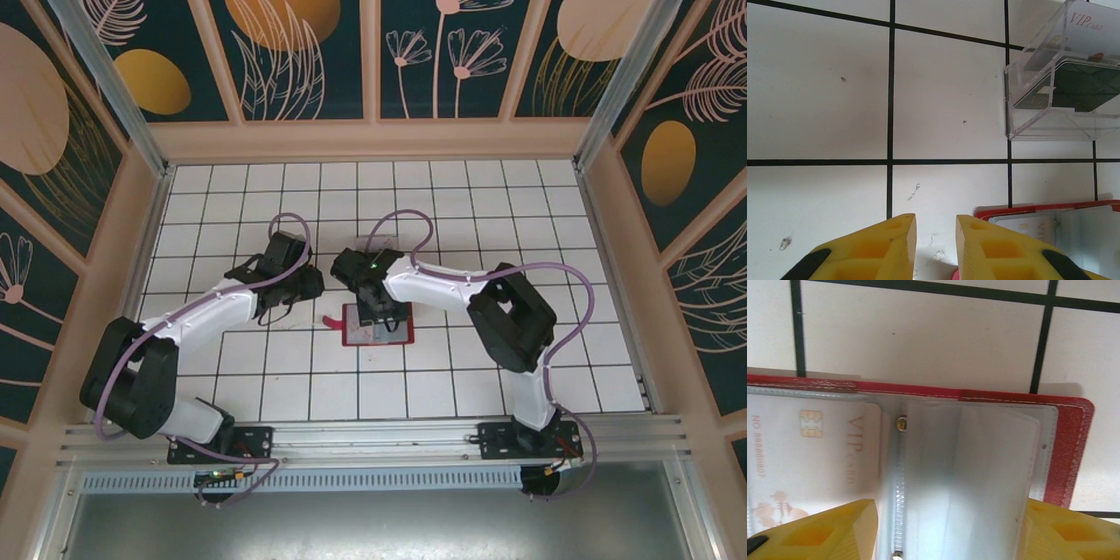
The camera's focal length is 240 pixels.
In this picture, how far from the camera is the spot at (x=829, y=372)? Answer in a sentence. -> The scene depth at the spot at (x=829, y=372) is 0.099 metres.
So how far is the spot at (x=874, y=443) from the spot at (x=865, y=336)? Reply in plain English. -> Straight-line distance, the spot at (x=874, y=443) to the spot at (x=865, y=336): 0.044 metres.
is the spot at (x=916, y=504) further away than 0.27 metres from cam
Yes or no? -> No
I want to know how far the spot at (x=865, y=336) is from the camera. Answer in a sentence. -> From the viewpoint of this photo, the spot at (x=865, y=336) is 0.097 metres away.
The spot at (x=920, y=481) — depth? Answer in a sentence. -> The image puts the spot at (x=920, y=481) at a depth of 0.106 metres.
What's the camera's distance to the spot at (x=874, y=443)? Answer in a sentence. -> From the lens, the spot at (x=874, y=443) is about 0.102 metres away.
